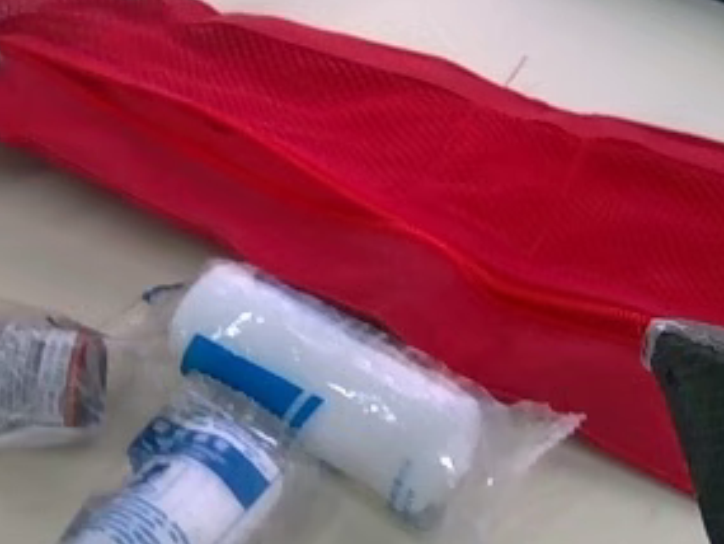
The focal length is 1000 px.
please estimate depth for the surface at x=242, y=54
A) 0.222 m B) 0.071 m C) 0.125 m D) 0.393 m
D
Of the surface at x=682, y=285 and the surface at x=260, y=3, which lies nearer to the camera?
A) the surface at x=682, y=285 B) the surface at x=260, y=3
A
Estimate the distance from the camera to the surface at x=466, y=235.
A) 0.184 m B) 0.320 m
B
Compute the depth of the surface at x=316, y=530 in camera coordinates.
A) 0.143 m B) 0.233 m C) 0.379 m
B
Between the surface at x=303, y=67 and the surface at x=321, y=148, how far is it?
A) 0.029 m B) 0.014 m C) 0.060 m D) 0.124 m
C
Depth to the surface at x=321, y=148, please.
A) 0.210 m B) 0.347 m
B
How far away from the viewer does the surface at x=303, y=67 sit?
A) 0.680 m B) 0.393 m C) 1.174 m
B
